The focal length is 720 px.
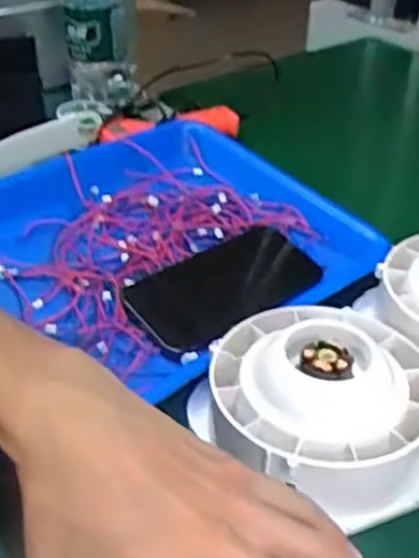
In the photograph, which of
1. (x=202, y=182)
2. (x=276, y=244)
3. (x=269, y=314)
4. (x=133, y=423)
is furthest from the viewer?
(x=202, y=182)

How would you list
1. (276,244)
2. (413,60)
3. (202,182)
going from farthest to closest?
(413,60) > (202,182) > (276,244)

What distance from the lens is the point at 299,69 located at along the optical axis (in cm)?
106.0

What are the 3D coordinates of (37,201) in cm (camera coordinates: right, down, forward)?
(-13.9, -6.2, 57.6)

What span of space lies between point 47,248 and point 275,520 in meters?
0.322

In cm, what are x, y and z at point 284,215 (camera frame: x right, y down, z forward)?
(6.1, -5.2, 60.0)

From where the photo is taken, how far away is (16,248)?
21.20 inches

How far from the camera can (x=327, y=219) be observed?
0.580m

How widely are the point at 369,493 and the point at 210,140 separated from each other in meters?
0.374

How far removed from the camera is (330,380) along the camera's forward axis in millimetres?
388

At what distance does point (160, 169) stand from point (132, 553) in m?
0.426

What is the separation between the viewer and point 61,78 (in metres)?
0.866

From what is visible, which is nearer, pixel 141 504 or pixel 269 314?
pixel 141 504

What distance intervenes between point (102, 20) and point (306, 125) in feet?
1.519

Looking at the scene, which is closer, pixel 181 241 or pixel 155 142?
pixel 181 241

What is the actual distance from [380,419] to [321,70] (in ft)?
2.568

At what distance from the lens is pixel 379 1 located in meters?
1.066

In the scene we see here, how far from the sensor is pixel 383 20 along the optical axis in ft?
3.388

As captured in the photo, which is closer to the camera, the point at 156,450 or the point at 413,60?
the point at 156,450

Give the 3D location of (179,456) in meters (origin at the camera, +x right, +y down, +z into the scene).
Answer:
(-0.012, 0.072, 0.285)

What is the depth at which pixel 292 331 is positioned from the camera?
416 millimetres

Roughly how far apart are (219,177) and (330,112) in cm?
51.1

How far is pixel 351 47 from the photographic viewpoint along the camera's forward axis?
1.050 metres
